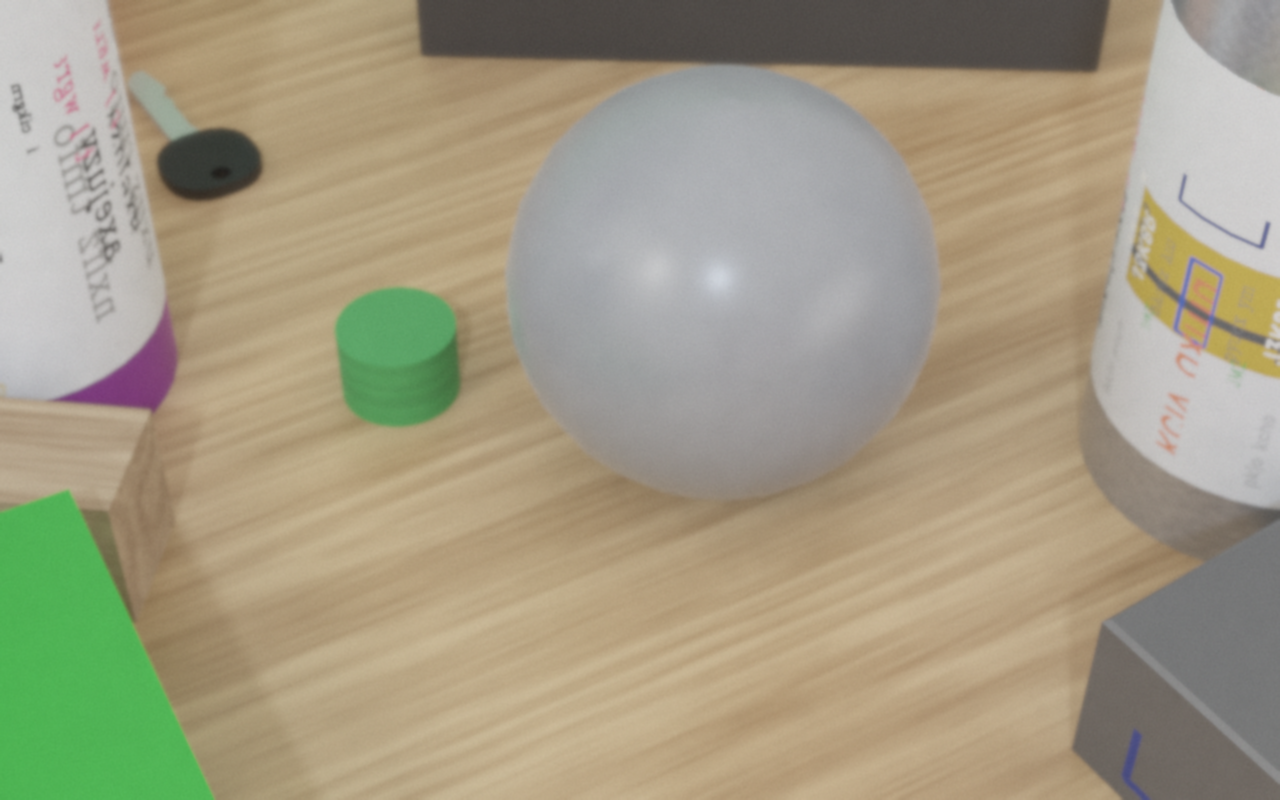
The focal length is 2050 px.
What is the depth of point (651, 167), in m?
0.294
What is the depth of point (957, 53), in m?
0.423
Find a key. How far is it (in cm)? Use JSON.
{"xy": [196, 150], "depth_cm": 40.1}
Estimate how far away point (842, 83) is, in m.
0.423
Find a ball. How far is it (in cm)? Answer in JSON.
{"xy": [722, 282], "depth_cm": 28.9}
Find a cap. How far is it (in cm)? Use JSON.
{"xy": [398, 356], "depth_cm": 34.0}
